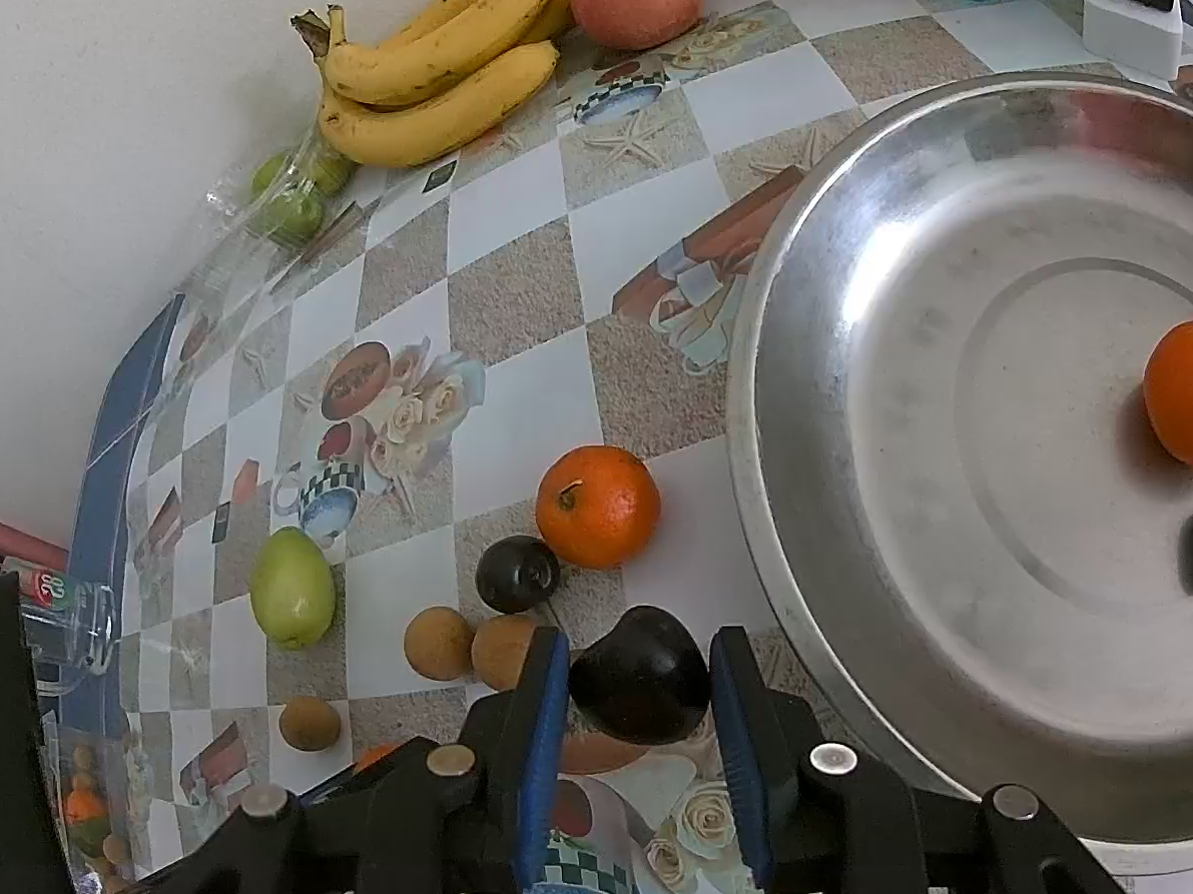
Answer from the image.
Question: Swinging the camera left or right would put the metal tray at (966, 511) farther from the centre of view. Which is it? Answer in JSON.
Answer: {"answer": "left"}

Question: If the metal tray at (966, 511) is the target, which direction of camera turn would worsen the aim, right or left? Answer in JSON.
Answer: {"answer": "left"}

